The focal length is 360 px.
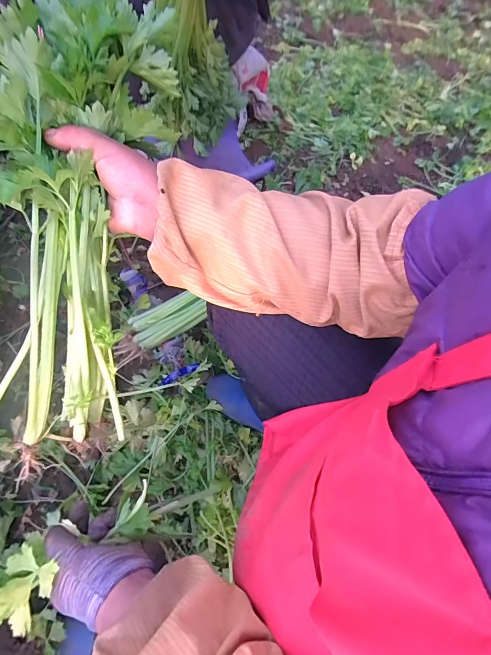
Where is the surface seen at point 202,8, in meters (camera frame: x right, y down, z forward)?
(-0.070, -0.512, 0.556)

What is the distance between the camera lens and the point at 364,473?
20.0 cm

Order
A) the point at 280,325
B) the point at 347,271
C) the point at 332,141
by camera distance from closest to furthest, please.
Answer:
the point at 347,271 < the point at 280,325 < the point at 332,141

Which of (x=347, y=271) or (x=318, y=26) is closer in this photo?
(x=347, y=271)

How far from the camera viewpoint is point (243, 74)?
107.4 cm

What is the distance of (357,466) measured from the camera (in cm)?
20.8

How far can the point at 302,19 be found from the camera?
1.631m

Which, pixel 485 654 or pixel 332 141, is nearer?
pixel 485 654

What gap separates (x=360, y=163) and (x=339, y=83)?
0.409 meters

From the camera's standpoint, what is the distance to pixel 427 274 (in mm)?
287

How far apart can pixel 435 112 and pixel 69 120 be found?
58.78 inches

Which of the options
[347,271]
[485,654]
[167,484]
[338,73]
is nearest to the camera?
[485,654]

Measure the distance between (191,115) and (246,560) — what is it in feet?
2.525

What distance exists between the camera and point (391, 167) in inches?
49.42

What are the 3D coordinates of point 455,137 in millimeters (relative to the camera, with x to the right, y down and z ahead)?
(765, -695, 1318)

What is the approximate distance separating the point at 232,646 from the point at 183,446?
17.61 inches

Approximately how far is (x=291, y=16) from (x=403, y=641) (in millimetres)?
2146

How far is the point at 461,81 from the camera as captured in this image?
1.448m

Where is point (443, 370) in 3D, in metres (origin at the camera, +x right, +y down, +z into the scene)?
(0.112, 0.024, 0.210)

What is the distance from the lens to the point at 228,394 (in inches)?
29.72

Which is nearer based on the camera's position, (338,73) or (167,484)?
(167,484)

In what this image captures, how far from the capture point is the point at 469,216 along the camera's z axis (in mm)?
252

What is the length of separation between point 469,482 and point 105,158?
1.170ft
